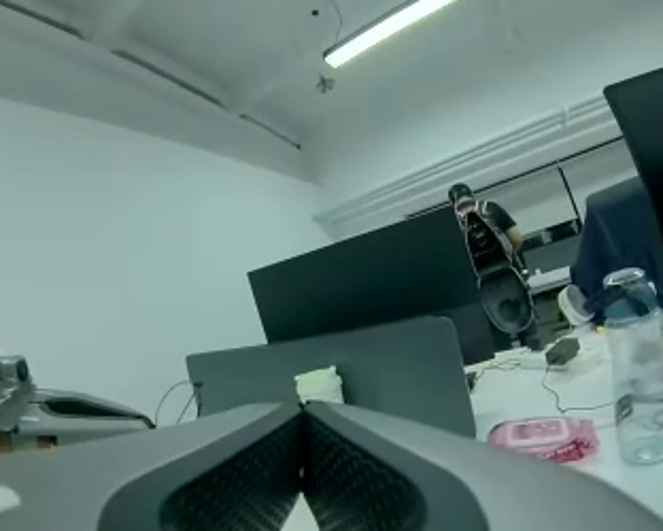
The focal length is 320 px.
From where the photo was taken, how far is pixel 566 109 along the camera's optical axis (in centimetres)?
222.5

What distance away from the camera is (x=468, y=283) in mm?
686

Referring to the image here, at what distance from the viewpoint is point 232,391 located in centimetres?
83.4

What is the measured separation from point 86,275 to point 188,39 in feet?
7.185

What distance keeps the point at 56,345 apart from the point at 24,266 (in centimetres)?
43.4

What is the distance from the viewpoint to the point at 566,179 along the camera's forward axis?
273.8cm

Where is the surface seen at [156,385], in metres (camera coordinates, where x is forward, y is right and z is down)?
(1.621, -0.980, 0.696)

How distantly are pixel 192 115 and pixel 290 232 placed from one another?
4.823ft

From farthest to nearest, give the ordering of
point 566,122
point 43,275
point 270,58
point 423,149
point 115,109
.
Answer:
1. point 423,149
2. point 270,58
3. point 566,122
4. point 115,109
5. point 43,275

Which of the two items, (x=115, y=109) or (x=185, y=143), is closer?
(x=115, y=109)

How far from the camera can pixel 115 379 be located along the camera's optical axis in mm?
1447

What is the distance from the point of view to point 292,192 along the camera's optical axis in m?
3.478

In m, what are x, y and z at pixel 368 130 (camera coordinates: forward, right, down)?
(3.484, 0.440, -1.536)

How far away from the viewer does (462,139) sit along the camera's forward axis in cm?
291.5

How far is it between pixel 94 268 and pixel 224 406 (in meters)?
1.282

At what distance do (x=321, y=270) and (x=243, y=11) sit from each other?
100.23 inches

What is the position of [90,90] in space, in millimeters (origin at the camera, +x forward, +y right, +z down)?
(1784, -1756, -1275)

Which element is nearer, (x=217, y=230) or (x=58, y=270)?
(x=58, y=270)

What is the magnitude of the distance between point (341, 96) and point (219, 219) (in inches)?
82.37

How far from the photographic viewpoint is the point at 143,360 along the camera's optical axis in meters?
1.613

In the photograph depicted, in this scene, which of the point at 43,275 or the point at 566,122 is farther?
the point at 566,122

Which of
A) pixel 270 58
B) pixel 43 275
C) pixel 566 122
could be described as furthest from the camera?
pixel 270 58

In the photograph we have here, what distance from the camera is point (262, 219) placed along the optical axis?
2.895 metres
